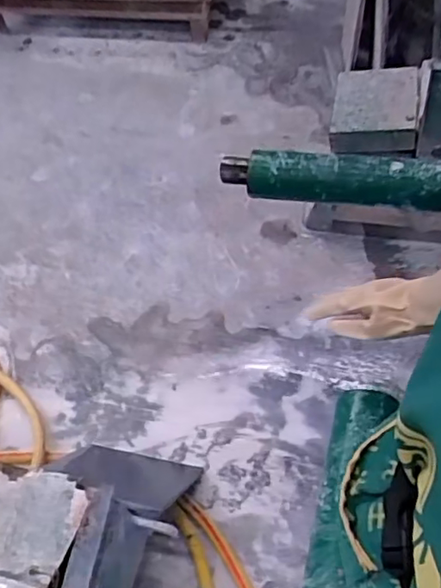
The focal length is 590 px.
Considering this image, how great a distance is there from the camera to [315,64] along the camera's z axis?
2310 mm

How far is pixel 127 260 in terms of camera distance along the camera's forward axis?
1806mm

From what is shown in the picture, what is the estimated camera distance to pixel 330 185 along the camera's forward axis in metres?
1.004

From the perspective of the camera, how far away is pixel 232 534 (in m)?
1.271

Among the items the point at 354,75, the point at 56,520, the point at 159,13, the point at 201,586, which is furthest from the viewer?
the point at 159,13

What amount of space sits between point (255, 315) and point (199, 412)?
32.5cm

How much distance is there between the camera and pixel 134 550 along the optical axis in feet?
3.639

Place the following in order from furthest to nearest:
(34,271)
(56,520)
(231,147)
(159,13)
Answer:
1. (159,13)
2. (231,147)
3. (34,271)
4. (56,520)

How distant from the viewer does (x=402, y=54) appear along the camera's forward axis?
2175 millimetres

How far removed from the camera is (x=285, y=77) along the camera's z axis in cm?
227.5

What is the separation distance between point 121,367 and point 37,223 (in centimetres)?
66.9

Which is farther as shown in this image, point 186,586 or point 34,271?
point 34,271

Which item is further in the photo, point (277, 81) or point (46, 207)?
point (277, 81)

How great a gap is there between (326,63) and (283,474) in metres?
1.685

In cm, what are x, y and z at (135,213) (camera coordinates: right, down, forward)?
(-27.9, -26.5, 194.4)

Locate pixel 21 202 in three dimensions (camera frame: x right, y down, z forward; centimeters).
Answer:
(-67.7, -30.9, 201.8)

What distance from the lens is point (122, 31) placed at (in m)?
2.657

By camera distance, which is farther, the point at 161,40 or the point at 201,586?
the point at 161,40

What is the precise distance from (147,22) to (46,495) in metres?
2.208

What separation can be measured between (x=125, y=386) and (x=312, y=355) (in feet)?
1.621

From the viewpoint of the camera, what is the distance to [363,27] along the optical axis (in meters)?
1.949

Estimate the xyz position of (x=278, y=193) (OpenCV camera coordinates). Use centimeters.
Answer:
(10.4, -18.0, 105.4)

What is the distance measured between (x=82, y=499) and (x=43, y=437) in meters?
0.514
